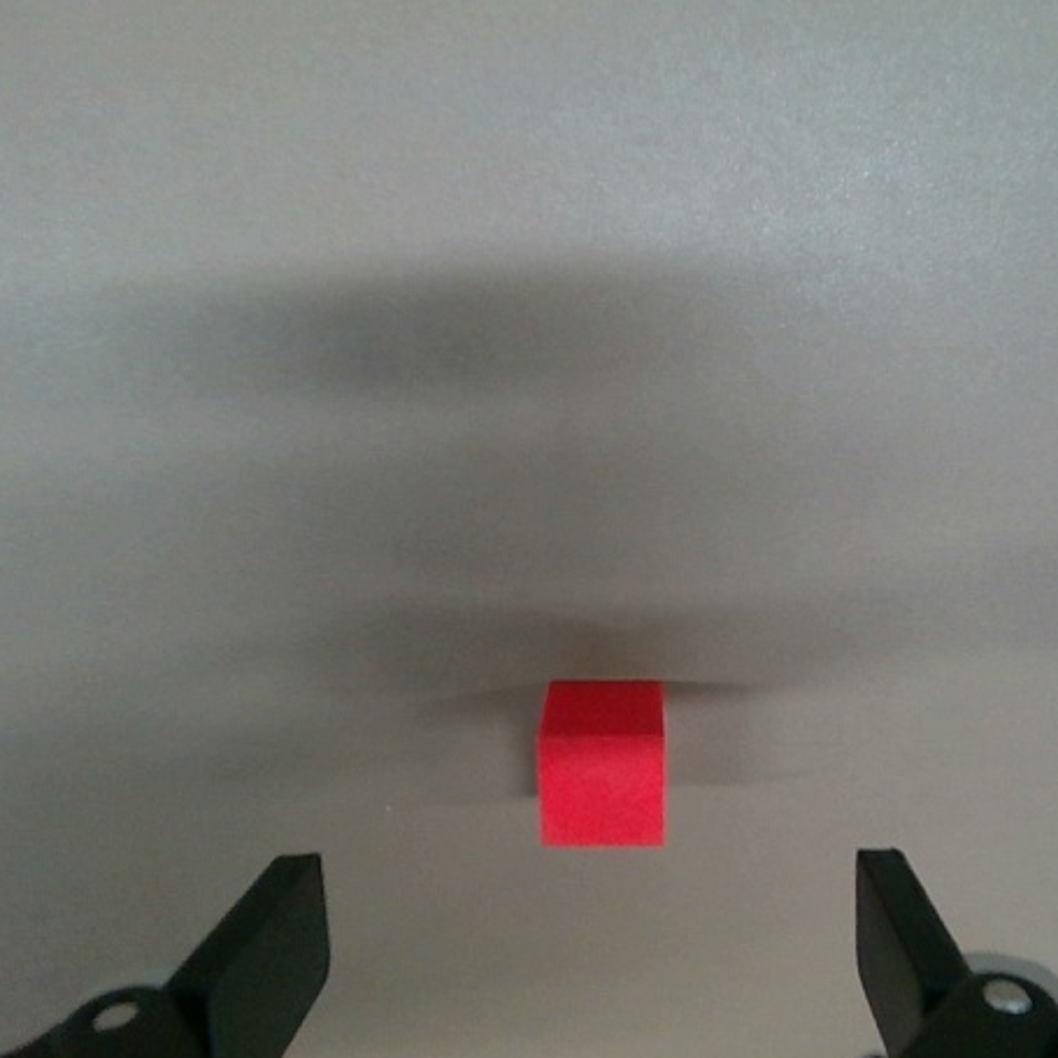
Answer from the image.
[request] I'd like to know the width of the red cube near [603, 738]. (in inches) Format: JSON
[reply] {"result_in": 1.4}
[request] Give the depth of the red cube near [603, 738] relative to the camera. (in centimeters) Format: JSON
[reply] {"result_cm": 24.5}
